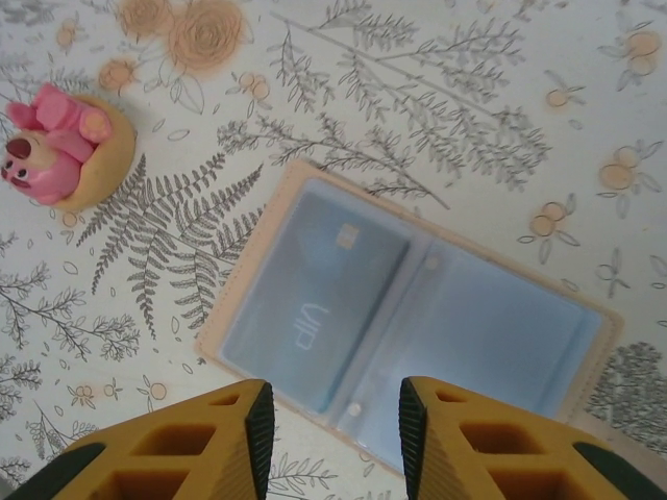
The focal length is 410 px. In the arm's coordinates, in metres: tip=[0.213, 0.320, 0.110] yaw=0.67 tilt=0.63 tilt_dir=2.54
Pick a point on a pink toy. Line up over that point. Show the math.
Pink toy: at (57, 146)
Spot straight below the gripper: (379, 355)
Error right in the picture ≈ -0.144 m
Error up in the picture ≈ 0.096 m
Picture right, in the arm's axes = (cos(yaw), sin(yaw)) = (cos(0.67), sin(0.67)) = (0.784, 0.621)
Picture up, in the arm's axes = (-sin(yaw), cos(yaw)) = (-0.621, 0.784)
Move = error right × picture right + error up × picture up = -0.144 × (0.784, 0.621) + 0.096 × (-0.621, 0.784) = (-0.173, -0.014) m
Target = tip + move = (0.213, 0.320) + (-0.173, -0.014) = (0.040, 0.306) m
Distance to move = √((-0.173)² + (-0.014)²) = 0.174 m
Lined up to begin with (within 0.02 m)? 0.174 ≥ 0.02, so no
